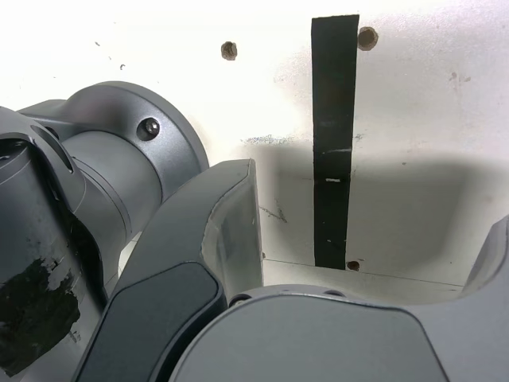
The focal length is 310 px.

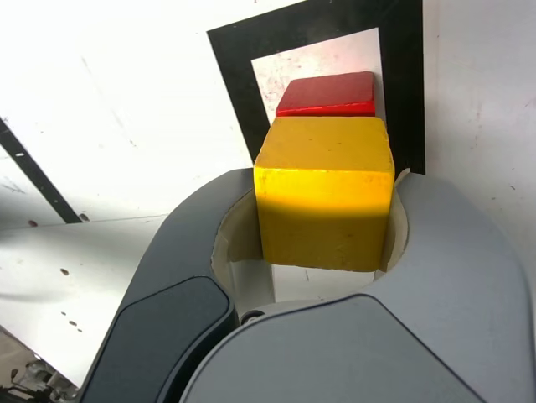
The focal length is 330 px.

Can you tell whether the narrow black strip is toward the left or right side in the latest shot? Left
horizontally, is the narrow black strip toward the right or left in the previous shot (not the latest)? Right
